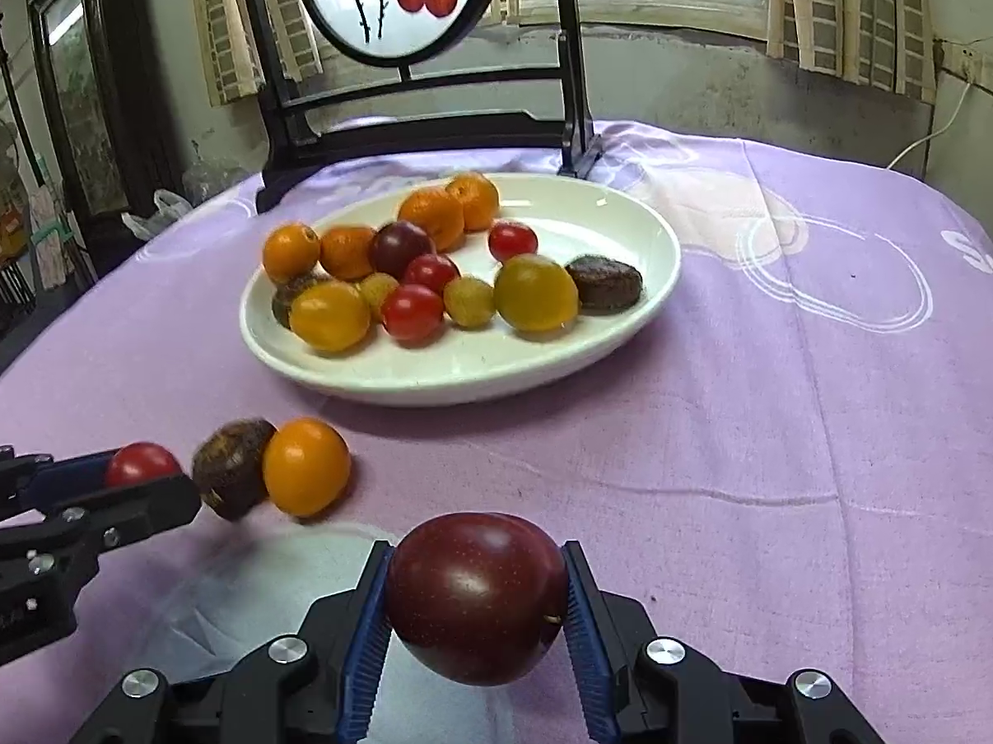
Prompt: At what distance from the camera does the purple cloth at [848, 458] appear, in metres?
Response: About 0.176m

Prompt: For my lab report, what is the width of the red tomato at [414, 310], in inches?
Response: About 1.2in

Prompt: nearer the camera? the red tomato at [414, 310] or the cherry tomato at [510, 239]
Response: The red tomato

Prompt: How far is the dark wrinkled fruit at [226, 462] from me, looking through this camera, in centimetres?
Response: About 19.6cm

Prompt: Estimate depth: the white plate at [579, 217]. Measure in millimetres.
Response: About 324mm

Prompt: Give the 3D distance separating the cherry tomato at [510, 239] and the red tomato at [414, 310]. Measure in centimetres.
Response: About 8.8cm

